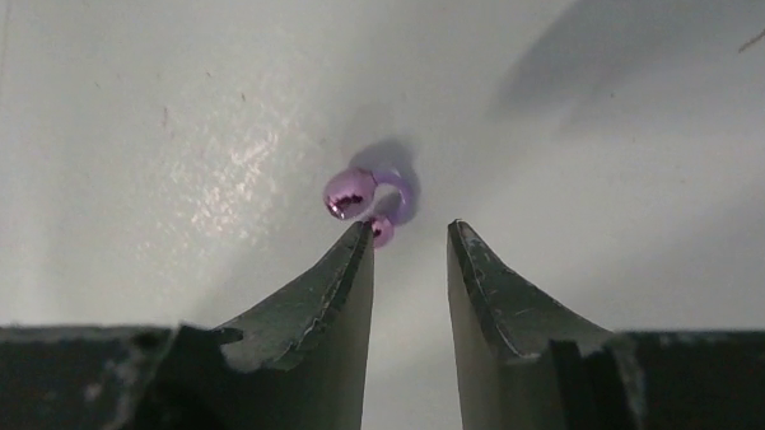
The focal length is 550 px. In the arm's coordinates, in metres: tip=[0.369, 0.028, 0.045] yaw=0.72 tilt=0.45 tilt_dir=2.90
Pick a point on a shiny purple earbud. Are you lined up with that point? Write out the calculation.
Shiny purple earbud: pixel (353, 185)
Spot straight below the gripper: (437, 171)
Offset right in the image ≈ -0.027 m
Offset up in the image ≈ -0.006 m
Image right, in the arm's axes = (cos(yaw), sin(yaw)) = (cos(0.72), sin(0.72)) = (0.752, 0.659)
Image up, in the arm's axes = (-sin(yaw), cos(yaw)) = (-0.659, 0.752)
Move = offset right × image right + offset up × image up = -0.027 × (0.752, 0.659) + (-0.006) × (-0.659, 0.752) = (-0.016, -0.022) m
New position = tip + move = (0.369, 0.028) + (-0.016, -0.022) = (0.353, 0.006) m
Distance to move = √((-0.016)² + (-0.022)²) = 0.027 m
Lined up (within 0.02 m)? 0.027 ≥ 0.02, so no
